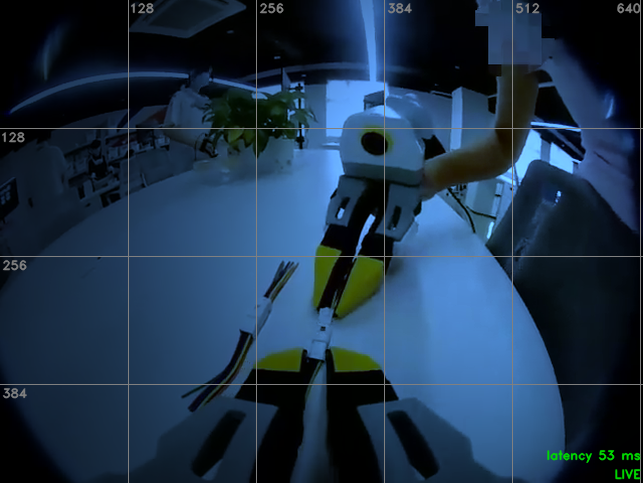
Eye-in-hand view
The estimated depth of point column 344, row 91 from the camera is 427.1 cm.
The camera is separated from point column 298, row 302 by 16.7 cm.
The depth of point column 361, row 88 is 411.9 cm.
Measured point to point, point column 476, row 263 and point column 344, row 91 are 573.9 cm apart.
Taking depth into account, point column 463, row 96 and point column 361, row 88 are 255.2 cm apart.
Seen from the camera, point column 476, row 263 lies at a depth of 21.3 cm.
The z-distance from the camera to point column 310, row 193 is 44.2 cm.
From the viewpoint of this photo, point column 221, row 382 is 9.8 cm away.
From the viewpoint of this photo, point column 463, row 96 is 269.9 cm away.
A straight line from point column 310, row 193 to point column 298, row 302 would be 31.9 cm long.
